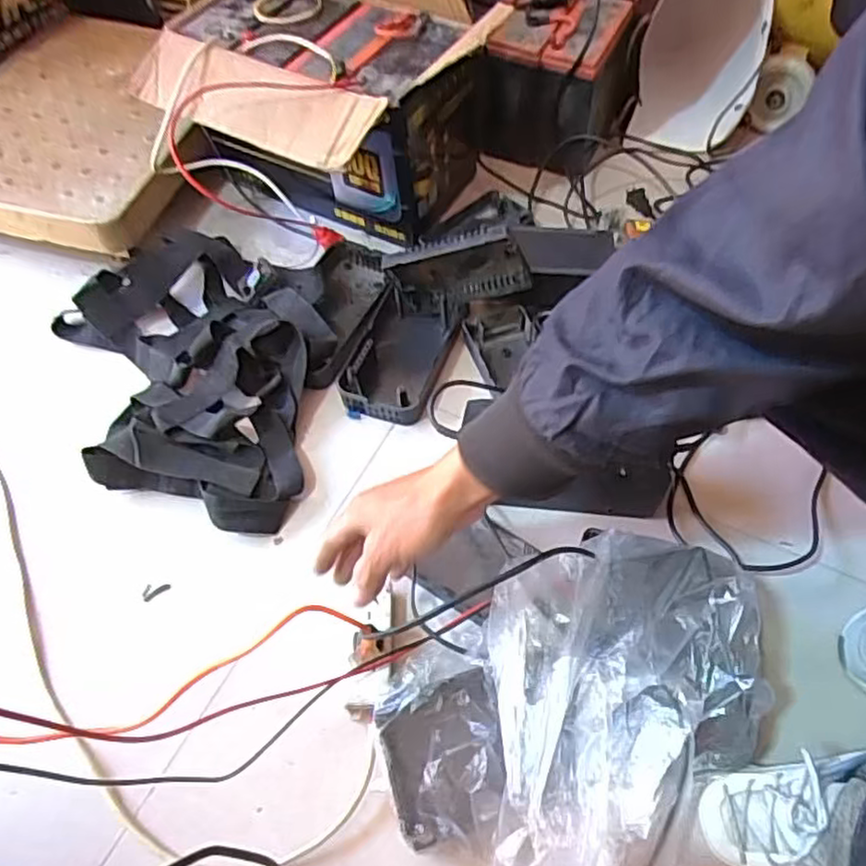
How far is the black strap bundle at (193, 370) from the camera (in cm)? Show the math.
Edge pixels: (220, 238), (220, 529)
Physical span ≈ 33.3 cm
Span in the image = 529 - 238 = 291 px
Focal length ≈ 670 px
Depth = focal length · physical span / span in the image = 670 · 33.3 / 291 = 76.7 cm
